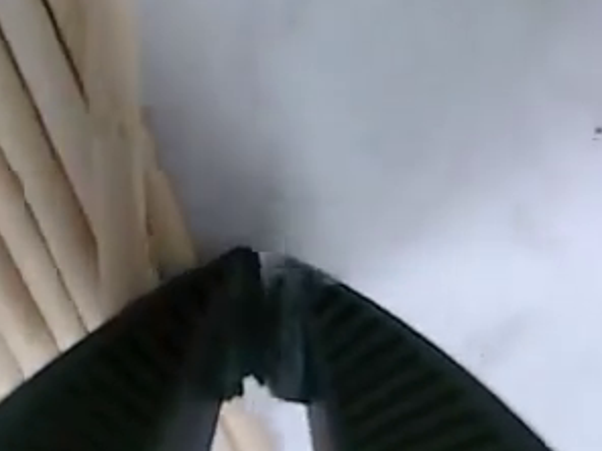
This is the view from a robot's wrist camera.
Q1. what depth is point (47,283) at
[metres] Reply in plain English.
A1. The camera is 0.14 meters from point (47,283).

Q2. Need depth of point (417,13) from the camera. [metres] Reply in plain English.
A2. Looks like 0.13 meters.

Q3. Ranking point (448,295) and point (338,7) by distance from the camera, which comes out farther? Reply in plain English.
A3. Point (448,295).

